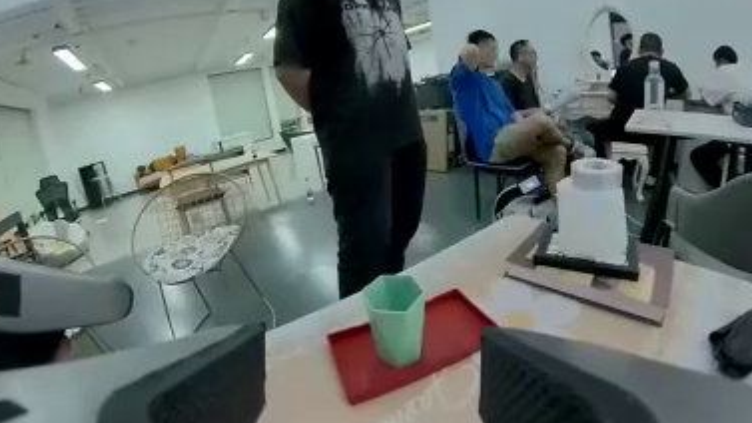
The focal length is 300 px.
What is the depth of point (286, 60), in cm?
79.9
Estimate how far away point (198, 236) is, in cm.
117.7
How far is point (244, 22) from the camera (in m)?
3.71
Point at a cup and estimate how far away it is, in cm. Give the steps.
Pixel: (395, 318)
Endpoints: (372, 326), (423, 314)
Size in the image = √((423 - 372)² + (326 - 314)²) = 52 px
True size ≈ 5.4 cm
Depth = focal length × true size / size in the image = 300 × 5.4 / 52 = 31.2 cm
